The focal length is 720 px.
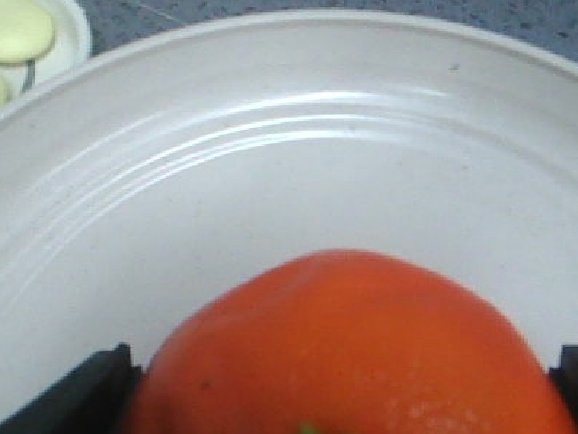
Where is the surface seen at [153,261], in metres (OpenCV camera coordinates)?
(-0.029, 0.010, 0.156)

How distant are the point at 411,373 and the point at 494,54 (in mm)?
105

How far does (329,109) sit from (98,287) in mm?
67

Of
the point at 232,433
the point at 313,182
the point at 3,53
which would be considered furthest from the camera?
the point at 3,53

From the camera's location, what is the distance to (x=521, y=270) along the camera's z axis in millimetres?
156

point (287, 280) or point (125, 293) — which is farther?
point (125, 293)

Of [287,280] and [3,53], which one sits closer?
[287,280]

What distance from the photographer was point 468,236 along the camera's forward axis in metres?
0.160

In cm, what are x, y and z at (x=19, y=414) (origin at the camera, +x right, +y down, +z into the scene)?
(-3.3, 2.4, 9.1)

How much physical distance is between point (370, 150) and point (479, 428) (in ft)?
0.320

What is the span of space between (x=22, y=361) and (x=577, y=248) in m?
0.119

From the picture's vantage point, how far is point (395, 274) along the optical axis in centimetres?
9.9

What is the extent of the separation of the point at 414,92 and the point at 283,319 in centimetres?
9.7

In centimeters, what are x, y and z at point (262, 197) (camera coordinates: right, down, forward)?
(-0.6, -0.4, 16.5)

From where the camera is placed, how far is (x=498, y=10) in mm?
211

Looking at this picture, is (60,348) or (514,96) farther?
(514,96)

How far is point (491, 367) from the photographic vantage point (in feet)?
0.288

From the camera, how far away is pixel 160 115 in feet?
0.554

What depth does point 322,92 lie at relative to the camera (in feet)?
0.566

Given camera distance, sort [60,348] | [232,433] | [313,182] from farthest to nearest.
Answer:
1. [313,182]
2. [60,348]
3. [232,433]

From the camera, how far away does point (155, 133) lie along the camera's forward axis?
0.555 feet

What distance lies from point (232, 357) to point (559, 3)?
0.173 m

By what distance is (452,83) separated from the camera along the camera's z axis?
169mm
